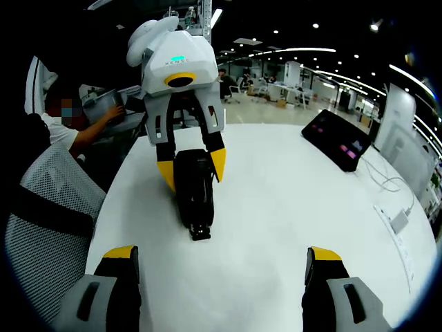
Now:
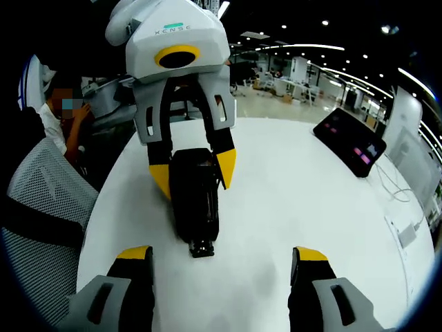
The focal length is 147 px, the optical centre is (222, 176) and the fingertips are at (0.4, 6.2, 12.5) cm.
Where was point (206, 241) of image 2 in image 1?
[203, 225]
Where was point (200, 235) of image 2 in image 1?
[198, 220]
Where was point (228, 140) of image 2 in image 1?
[220, 141]
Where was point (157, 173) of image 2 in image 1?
[164, 168]
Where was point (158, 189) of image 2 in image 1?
[164, 182]
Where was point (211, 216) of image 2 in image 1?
[207, 199]
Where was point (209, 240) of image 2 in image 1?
[206, 224]
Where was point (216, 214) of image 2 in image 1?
[211, 199]
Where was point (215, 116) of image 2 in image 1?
[209, 122]
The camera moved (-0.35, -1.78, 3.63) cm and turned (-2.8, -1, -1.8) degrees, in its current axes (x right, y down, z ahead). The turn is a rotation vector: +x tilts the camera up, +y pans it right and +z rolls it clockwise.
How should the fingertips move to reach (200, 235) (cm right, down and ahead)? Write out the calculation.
In image 1: (198, 220)
Lens distortion: too large to triangulate
Depth by eye ~ 14.1 cm
Right of the camera ~ -2.2 cm
Down from the camera ~ 6.1 cm
Offset = (right, down, depth) - fingertips = (-2.2, 6.1, 14.1) - (0.4, 6.2, 12.5) = (-2.6, -0.1, 1.6) cm
Between the fingers? no
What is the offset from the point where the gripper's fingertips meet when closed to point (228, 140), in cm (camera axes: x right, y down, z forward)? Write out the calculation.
In image 1: (220, 141)
Lens distortion: small
With the camera's turn undone = (220, 141) rotated by (2.8, 1, 1.8) degrees = (224, 133)
Shift in y = 133 - 140 = -7 px, too small to triangulate
Depth by eye ~ 14.4 cm
Right of the camera ~ 0.7 cm
Down from the camera ~ -3.7 cm
Offset = (right, down, depth) - fingertips = (0.7, -3.7, 14.4) - (0.4, 6.2, 12.5) = (0.3, -9.9, 1.9) cm
Between the fingers? no
